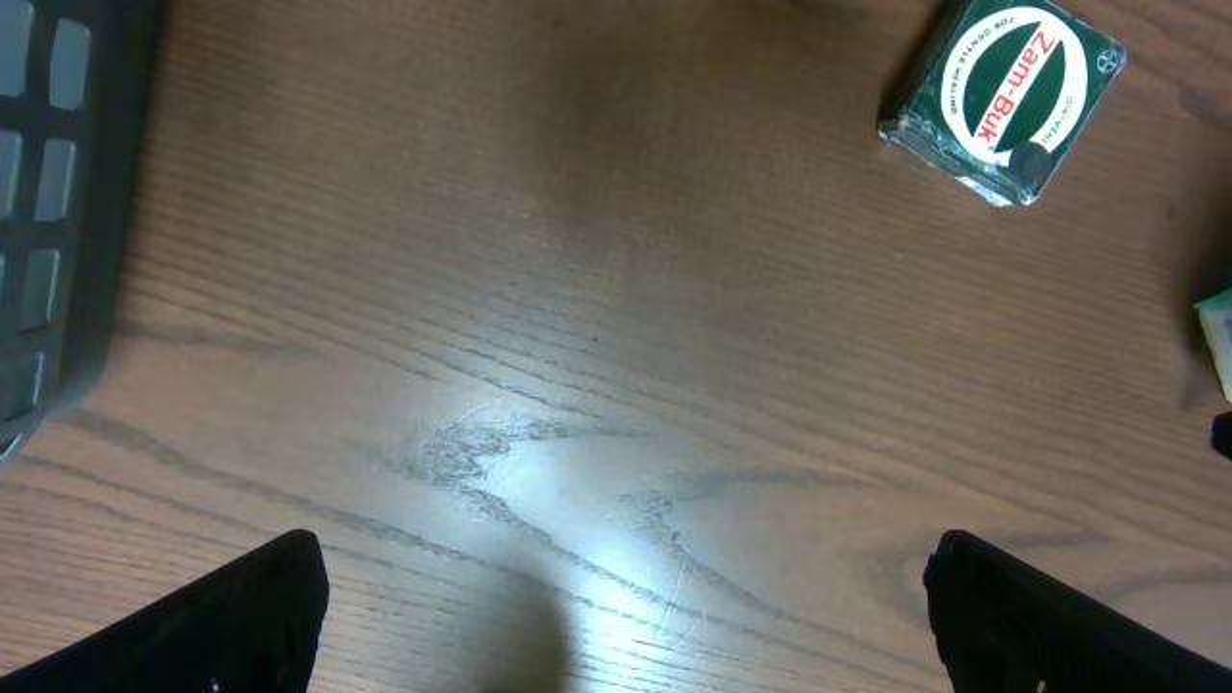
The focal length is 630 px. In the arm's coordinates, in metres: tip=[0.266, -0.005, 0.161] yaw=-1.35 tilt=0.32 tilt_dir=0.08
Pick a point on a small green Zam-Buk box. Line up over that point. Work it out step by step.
Small green Zam-Buk box: pixel (996, 99)
Where the gripper would land: (598, 373)
Gap right in the image ~ 0.144 m
Gap up in the image ~ 0.106 m
Image right, in the arm's axes = (cos(yaw), sin(yaw)) = (cos(-1.35), sin(-1.35)) = (0.219, -0.976)
Image up, in the arm's axes = (-sin(yaw), cos(yaw)) = (0.976, 0.219)
Move = gap right * image right + gap up * image up = 0.144 * (0.219, -0.976) + 0.106 * (0.976, 0.219) = (0.135, -0.117) m
New position = tip + move = (0.266, -0.005) + (0.135, -0.117) = (0.401, -0.122) m
Length of the move = sqrt(0.135**2 + (-0.117)**2) = 0.179 m
Lined up before the move (within 0.02 m)? 0.179 >= 0.02, so no
